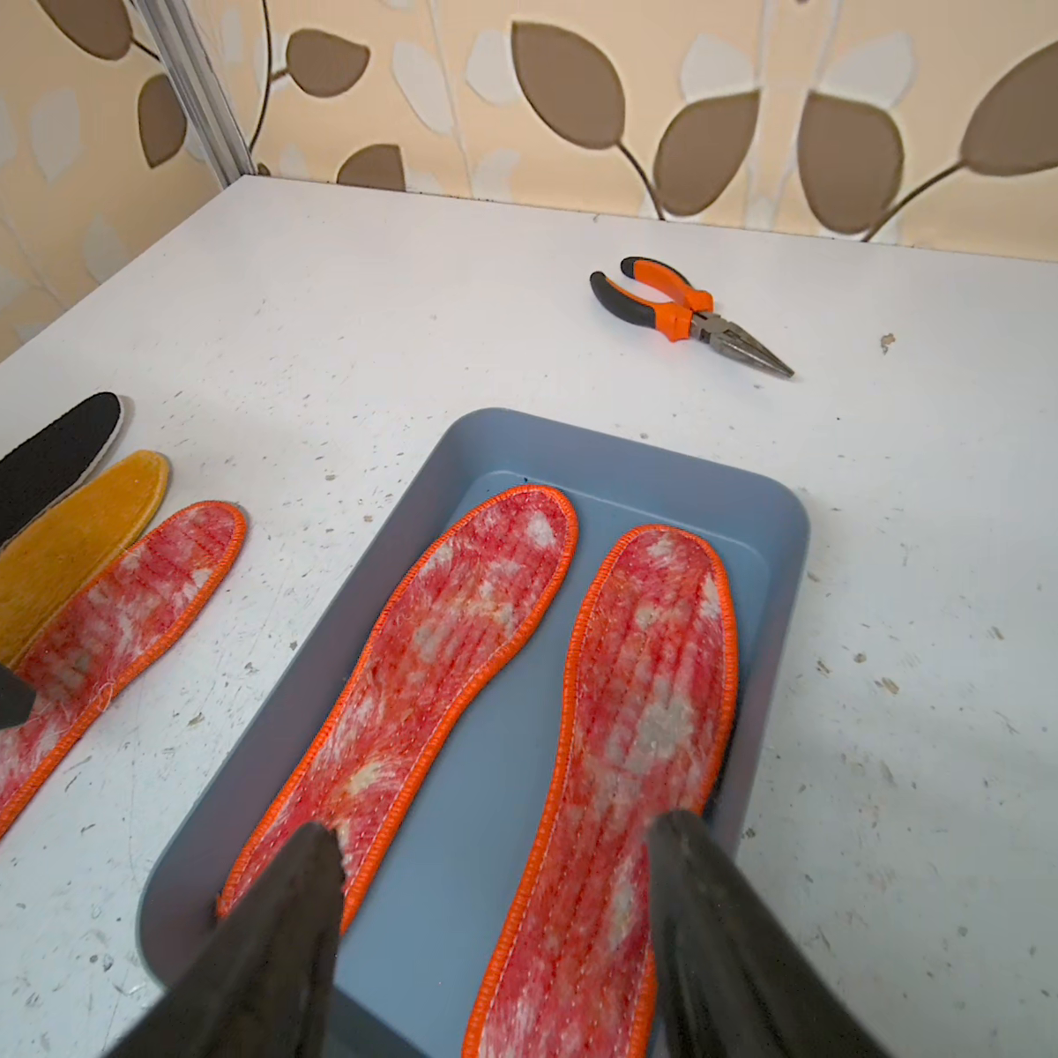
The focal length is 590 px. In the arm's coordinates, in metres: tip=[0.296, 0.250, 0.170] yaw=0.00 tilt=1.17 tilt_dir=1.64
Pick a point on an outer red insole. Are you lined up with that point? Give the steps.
Outer red insole: pixel (139, 604)
Spot straight below the gripper: (552, 962)
Gap right in the picture ≈ -0.224 m
Gap up in the picture ≈ 0.157 m
Picture right, in the arm's axes = (cos(yaw), sin(yaw)) = (cos(0.00), sin(0.00)) = (1.000, 0.000)
Picture up, in the arm's axes = (-sin(yaw), cos(yaw)) = (0.000, 1.000)
Move = gap right × picture right + gap up × picture up = -0.224 × (1.000, 0.000) + 0.157 × (0.000, 1.000) = (-0.224, 0.157) m
New position = tip + move = (0.296, 0.250) + (-0.224, 0.157) = (0.072, 0.407) m
Distance to move = √((-0.224)² + 0.157²) = 0.274 m
Lined up (within 0.02 m)? 0.274 ≥ 0.02, so no
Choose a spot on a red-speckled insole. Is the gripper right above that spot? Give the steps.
Red-speckled insole: pixel (463, 614)
Spot straight below the gripper: (552, 962)
Gap right in the picture ≈ -0.035 m
Gap up in the picture ≈ 0.133 m
Picture right, in the arm's axes = (cos(yaw), sin(yaw)) = (cos(0.00), sin(0.00)) = (1.000, 0.000)
Picture up, in the arm's axes = (-sin(yaw), cos(yaw)) = (0.000, 1.000)
Move = gap right × picture right + gap up × picture up = -0.035 × (1.000, 0.000) + 0.133 × (0.000, 1.000) = (-0.035, 0.133) m
New position = tip + move = (0.296, 0.250) + (-0.035, 0.133) = (0.261, 0.383) m
Distance to move = √((-0.035)² + 0.133²) = 0.138 m
Lined up (within 0.02 m)? 0.138 ≥ 0.02, so no
